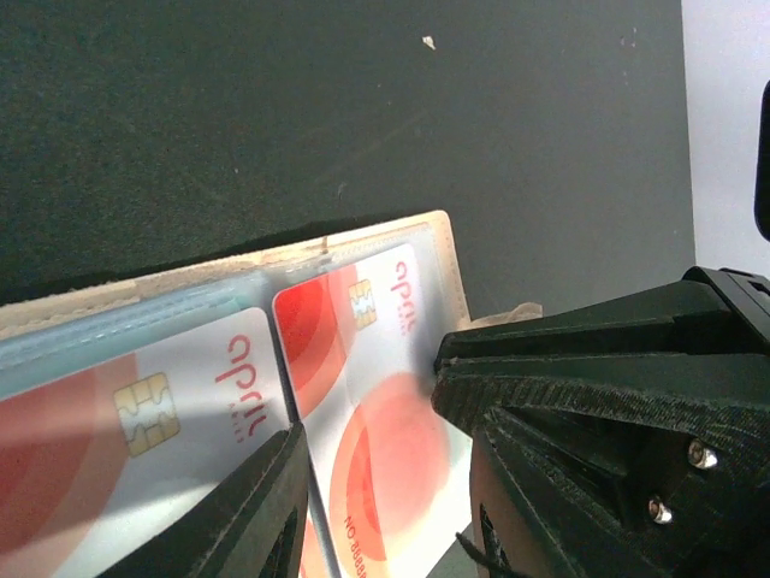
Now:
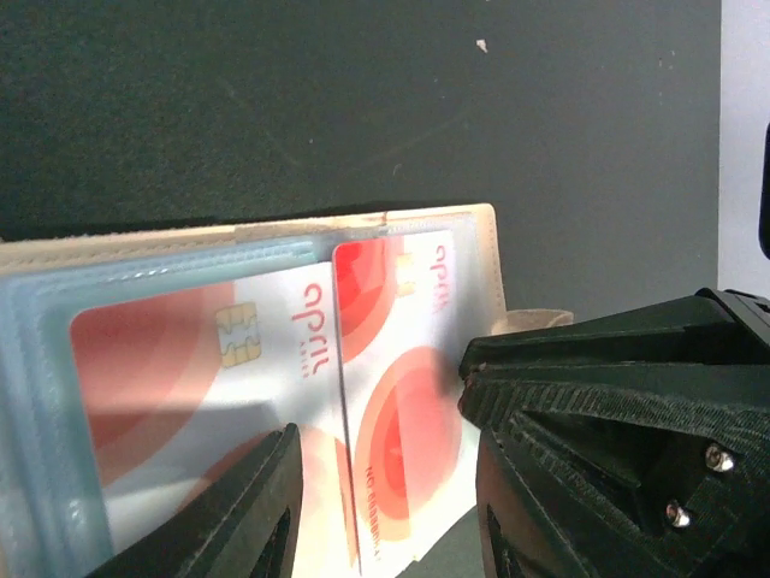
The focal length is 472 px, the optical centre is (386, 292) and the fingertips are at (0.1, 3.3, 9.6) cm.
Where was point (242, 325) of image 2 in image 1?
[151, 402]
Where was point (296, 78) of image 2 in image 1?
[211, 102]
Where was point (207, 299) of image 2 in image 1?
[101, 379]
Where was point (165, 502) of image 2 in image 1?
out of view
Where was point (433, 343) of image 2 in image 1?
[405, 368]
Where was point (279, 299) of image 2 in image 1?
[197, 361]
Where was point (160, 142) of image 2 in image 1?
[44, 195]
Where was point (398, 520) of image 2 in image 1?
[385, 562]
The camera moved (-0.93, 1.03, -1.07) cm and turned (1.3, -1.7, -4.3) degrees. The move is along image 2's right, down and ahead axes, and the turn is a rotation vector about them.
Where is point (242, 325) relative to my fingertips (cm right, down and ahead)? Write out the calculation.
In image 1: (151, 402)
Lens distortion: small
Without the rotation = (151, 402) rotated by (-1.3, 1.7, 4.3) degrees = (159, 394)
Disparity in x = 159 − 242 = -83 px
Pixels from centre = 159 − 386 = -227 px
Depth = (focal length × move right − pixels from centre × move ahead) ÷ disparity = (472 × (-0.93) − (-227) × (-1.07)) ÷ (-83) = (-438.96 − 242.89) ÷ (-83) = -681.85 ÷ (-83) = 8.2 cm
Right of the camera = (x − centre x) × depth ÷ focal length = (242 − 386) × 8.2 ÷ 472 = -2.5 cm
Down from the camera = (y − centre y) × depth ÷ focal length = (325 − 292) × 8.2 ÷ 472 = 0.6 cm
Offset = (right, down, depth) − fingertips = (-2.5, 0.6, 8.2) − (0.1, 3.3, 9.6) = (-2.6, -2.7, -1.4) cm
Between the fingers? no
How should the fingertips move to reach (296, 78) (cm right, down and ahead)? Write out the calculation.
In image 1: (211, 102)
Lens distortion: small
Without the rotation = (211, 102) rotated by (-1.3, 1.7, 4.3) degrees = (242, 104)
Disparity in x = 242 − 296 = -54 px
Pixels from centre = 242 − 386 = -144 px
Depth = (focal length × move right − pixels from centre × move ahead) ÷ disparity = (472 × (-0.93) − (-144) × (-1.07)) ÷ (-54) = (-438.96 − 154.08) ÷ (-54) = -593.04 ÷ (-54) = 11.0 cm
Right of the camera = (x − centre x) × depth ÷ focal length = (296 − 386) × 11.0 ÷ 472 = -2.1 cm
Down from the camera = (y − centre y) × depth ÷ focal length = (78 − 292) × 11.0 ÷ 472 = -5.0 cm
Offset = (right, down, depth) − fingertips = (-2.1, -5.0, 11.0) − (0.1, 3.3, 9.6) = (-2.2, -8.3, 1.4) cm
Between the fingers? no
